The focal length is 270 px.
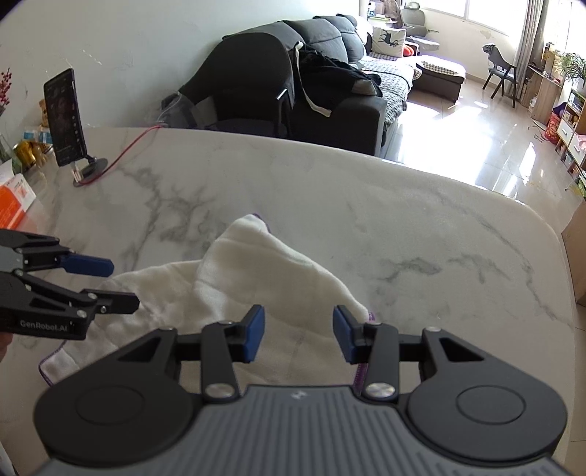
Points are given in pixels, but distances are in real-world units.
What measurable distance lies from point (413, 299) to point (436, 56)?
4.296 meters

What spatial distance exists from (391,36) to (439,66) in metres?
0.603

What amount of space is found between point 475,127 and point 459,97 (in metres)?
0.814

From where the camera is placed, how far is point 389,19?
2.631 m

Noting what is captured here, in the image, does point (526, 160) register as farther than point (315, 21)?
Yes

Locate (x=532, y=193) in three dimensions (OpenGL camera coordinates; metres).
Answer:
(1.695, 0.376, -1.448)

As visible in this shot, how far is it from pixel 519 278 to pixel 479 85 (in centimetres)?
447.4

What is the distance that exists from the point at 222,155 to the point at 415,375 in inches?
14.28

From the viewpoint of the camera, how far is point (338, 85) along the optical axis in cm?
96.8

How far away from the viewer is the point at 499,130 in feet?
6.732

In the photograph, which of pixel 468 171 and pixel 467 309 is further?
pixel 468 171

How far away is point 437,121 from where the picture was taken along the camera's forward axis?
6.697 ft

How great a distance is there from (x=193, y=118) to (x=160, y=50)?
0.344 meters

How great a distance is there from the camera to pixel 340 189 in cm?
31.0

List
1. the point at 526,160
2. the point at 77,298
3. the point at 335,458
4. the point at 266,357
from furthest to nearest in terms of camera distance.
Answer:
1. the point at 526,160
2. the point at 266,357
3. the point at 77,298
4. the point at 335,458

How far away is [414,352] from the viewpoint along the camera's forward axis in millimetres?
83

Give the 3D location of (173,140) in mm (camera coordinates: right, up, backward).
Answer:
(-228, 186, -421)

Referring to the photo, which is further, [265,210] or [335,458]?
[265,210]

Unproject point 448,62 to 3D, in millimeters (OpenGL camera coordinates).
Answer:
(1745, 2182, -2357)

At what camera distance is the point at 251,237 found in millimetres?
220

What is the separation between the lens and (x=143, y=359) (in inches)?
2.69

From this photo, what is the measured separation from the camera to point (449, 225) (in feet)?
0.883

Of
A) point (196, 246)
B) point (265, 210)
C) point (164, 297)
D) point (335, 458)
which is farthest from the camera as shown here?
point (265, 210)
